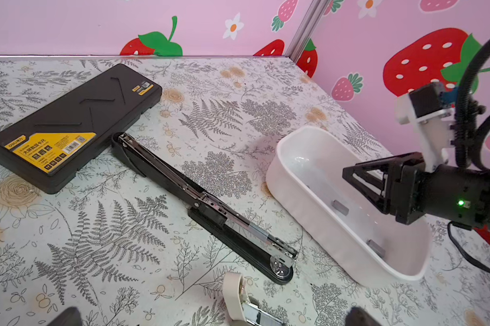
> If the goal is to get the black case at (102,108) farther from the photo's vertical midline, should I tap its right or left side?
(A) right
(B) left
A
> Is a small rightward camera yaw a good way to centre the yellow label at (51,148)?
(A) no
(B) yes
A
